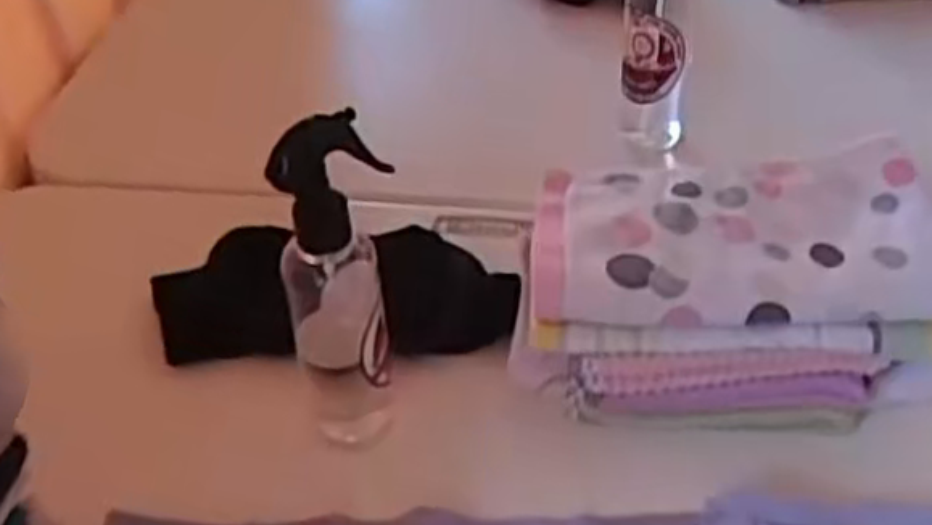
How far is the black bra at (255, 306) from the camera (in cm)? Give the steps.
Edges: (153, 302), (521, 286)
Real size ≈ 21.9 cm
Apparent size = √((521 − 153)² + (302 − 286)²) = 368 px
Focal length ≈ 1090 px
Depth = focal length × real size ÷ apparent size = 1090 × 21.9 ÷ 368 = 64.9 cm
